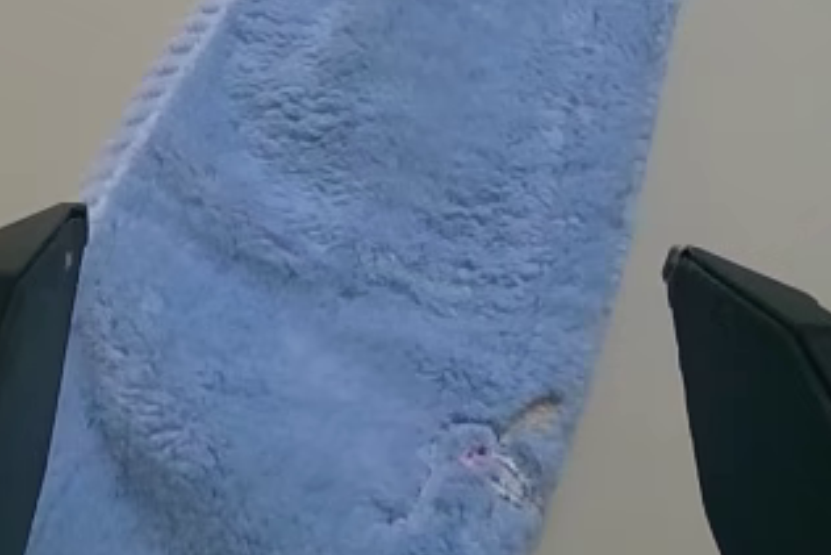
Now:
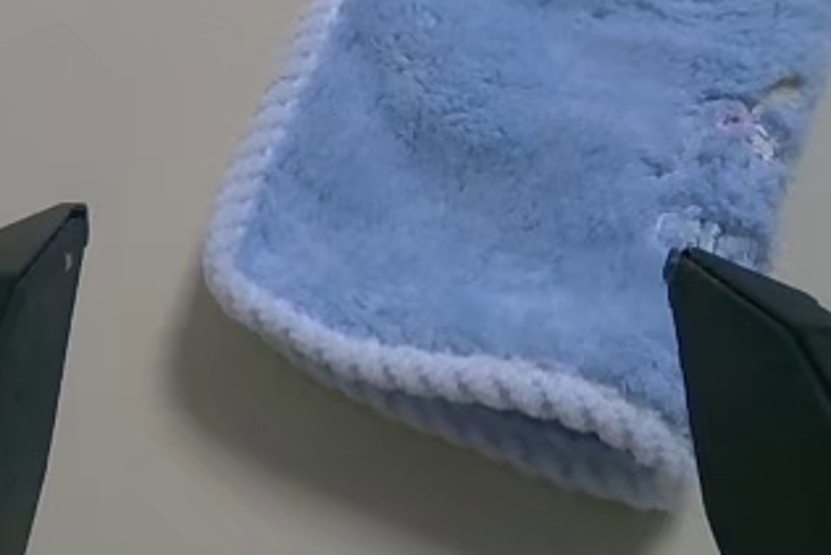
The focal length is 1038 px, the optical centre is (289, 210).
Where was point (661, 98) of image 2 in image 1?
[402, 416]
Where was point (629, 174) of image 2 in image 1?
[356, 522]
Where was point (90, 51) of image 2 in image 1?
out of view
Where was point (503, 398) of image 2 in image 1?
out of view
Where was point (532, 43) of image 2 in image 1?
[266, 339]
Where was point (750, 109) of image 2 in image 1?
[499, 437]
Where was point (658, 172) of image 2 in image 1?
[390, 518]
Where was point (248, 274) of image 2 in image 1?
out of view
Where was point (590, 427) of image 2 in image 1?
out of view
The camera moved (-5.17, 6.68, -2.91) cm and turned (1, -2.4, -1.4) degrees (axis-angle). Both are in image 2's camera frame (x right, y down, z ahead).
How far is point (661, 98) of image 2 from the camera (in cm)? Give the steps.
In image 1: (402, 416)
Lens distortion: small
Without the rotation = (402, 416) rotated by (-1, 2.4, 1.4) degrees = (441, 439)
Parallax in y = 439 − 98 = 341 px
Pixels from centre = 439 − 210 = 229 px
Depth = (focal length × move down − pixels from centre × move ahead) ÷ parallax = (1038 × 6.68 − 229 × (-2.91)) ÷ 341 = (6933.84 − (-666.39)) ÷ 341 = 7600.23 ÷ 341 = 22.3 cm
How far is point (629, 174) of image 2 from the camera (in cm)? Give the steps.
In image 1: (356, 522)
Lens distortion: small
Without the rotation = (356, 522) rotated by (-1, 2.4, 1.4) degrees = (392, 545)
Parallax in y = 545 − 174 = 371 px
Pixels from centre = 545 − 210 = 335 px
Depth = (focal length × move down − pixels from centre × move ahead) ÷ parallax = (1038 × 6.68 − 335 × (-2.91)) ÷ 371 = (6933.84 − (-974.85)) ÷ 371 = 7908.69 ÷ 371 = 21.3 cm
